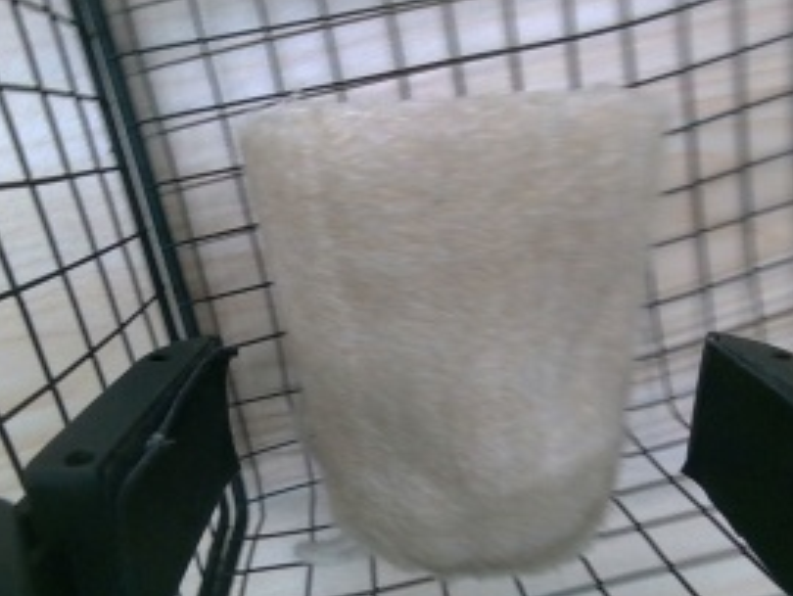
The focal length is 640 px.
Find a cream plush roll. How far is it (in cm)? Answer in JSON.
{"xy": [453, 212], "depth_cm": 8.0}
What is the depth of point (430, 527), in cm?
9.8
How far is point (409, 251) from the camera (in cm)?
8.2
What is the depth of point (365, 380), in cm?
9.2
